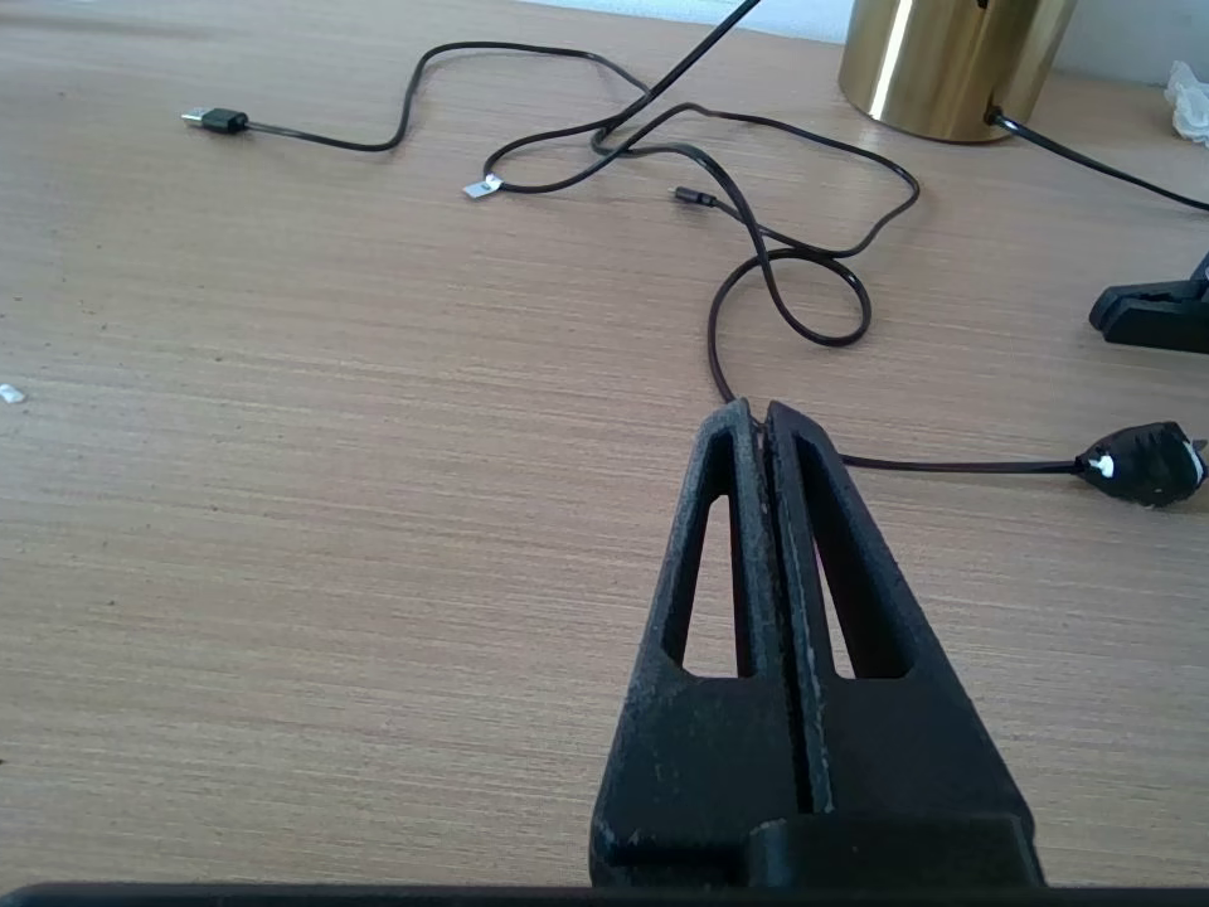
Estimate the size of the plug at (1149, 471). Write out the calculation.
True size ≈ 3.0 cm
Edge pixels: (1135, 427), (1161, 505)
Size in the image = √((1161 - 1135)² + (505 - 427)²) = 82 px
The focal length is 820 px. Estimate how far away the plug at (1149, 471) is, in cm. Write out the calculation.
Depth = focal length × true size / size in the image = 820 × 3.0 / 82 = 30.0 cm
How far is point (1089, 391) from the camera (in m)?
0.351
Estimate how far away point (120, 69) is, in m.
0.441
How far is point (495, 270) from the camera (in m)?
0.364
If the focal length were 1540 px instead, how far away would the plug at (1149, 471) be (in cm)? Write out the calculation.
Depth = focal length × true size / size in the image = 1540 × 3.0 / 82 = 56.3 cm
